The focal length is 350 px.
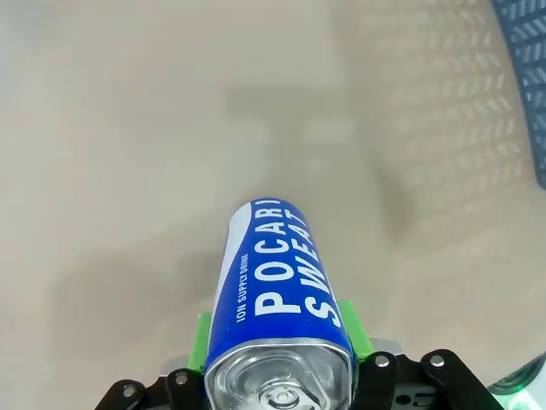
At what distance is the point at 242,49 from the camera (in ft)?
0.692

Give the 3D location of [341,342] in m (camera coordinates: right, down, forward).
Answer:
(0.021, 0.041, 0.100)

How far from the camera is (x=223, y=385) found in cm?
9.9

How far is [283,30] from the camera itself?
211 mm

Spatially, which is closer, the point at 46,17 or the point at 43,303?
the point at 46,17

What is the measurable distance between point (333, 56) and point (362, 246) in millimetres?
128

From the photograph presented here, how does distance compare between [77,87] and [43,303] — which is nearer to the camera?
[77,87]

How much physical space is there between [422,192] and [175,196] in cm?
16.7

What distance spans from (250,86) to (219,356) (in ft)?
0.550

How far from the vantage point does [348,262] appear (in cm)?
23.8

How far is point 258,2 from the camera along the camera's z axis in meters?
0.206

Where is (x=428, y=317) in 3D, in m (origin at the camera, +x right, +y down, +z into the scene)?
(0.122, 0.086, 0.251)

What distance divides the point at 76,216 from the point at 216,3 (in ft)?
0.561

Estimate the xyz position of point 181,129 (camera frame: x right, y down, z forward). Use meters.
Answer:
(-0.057, -0.048, 0.216)

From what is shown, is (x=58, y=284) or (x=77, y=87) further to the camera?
(x=58, y=284)

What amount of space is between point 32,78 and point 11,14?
0.212ft

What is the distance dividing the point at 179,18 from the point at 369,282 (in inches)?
8.72

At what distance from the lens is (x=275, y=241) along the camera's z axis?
6.01 inches

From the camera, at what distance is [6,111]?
0.202 m

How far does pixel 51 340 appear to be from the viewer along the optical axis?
0.232 m

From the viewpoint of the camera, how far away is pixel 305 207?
23.0cm
